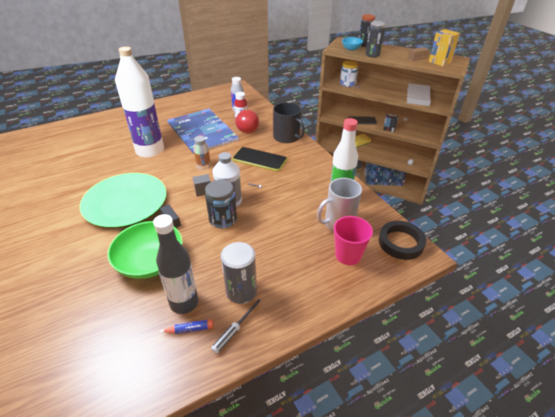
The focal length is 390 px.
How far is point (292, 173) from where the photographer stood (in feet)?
3.753

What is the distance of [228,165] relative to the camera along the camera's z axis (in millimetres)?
960

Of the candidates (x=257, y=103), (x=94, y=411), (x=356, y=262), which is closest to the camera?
(x=94, y=411)

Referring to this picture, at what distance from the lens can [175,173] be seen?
3.744 ft

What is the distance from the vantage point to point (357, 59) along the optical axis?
189.1 cm

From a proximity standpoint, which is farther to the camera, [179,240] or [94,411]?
[179,240]

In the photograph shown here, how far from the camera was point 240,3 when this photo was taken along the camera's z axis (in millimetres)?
2466

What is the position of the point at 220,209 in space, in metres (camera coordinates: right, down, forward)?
(-0.135, 0.002, 0.922)

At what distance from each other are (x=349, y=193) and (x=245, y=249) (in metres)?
0.337

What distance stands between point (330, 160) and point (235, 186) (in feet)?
1.142

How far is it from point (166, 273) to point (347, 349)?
1.085m

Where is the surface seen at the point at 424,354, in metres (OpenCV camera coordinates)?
(0.584, 0.578, 1.555)

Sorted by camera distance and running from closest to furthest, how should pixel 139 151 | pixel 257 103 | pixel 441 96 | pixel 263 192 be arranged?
pixel 263 192 < pixel 139 151 < pixel 257 103 < pixel 441 96

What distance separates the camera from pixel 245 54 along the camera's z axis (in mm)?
2685

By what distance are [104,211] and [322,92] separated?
1431 millimetres

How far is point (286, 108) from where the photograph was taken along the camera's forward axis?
1.277 metres

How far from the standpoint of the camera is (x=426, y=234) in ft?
6.730

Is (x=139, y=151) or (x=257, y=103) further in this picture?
(x=257, y=103)

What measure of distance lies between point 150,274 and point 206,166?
1.411 ft

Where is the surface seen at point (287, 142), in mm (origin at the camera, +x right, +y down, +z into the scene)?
(33, -212, 1263)

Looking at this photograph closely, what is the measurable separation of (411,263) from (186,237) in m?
0.532

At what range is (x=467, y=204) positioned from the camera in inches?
87.83

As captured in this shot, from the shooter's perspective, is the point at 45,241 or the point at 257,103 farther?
the point at 257,103
